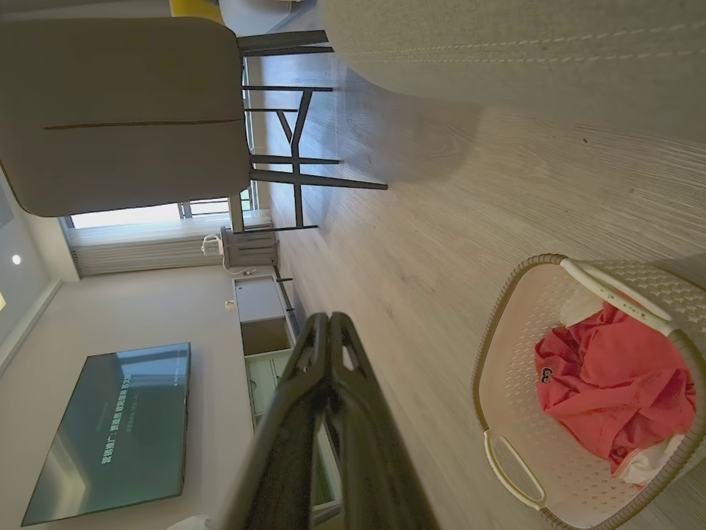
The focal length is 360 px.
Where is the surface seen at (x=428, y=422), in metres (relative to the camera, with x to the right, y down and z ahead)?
(0.207, 0.440, 1.018)

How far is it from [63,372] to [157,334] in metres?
0.64

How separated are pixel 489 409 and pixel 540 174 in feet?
1.21

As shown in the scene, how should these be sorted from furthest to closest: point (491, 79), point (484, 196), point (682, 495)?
point (484, 196) → point (682, 495) → point (491, 79)

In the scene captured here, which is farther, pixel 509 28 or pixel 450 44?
pixel 450 44

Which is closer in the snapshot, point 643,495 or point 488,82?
point 488,82

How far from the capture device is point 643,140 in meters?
0.43

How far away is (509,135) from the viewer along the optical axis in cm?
62.0

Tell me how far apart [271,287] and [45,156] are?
2055mm

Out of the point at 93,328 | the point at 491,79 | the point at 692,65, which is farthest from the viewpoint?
the point at 93,328

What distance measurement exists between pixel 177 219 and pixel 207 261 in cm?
51.5

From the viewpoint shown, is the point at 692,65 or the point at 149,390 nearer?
the point at 692,65

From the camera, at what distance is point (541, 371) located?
52.8 centimetres

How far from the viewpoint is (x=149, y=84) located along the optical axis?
0.75m

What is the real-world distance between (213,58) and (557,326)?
891mm

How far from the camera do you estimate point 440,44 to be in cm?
23.3

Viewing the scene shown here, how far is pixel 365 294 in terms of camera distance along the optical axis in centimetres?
137.2

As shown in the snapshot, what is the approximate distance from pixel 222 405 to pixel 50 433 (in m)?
1.00

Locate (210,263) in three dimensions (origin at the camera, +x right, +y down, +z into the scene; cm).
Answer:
(-143.7, -2.5, 348.0)

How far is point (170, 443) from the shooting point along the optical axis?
5.825 feet

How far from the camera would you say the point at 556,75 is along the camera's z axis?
0.17m

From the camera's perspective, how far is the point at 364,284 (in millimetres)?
1374

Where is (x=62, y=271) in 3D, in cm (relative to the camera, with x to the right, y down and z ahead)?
(-279.4, 6.7, 317.5)
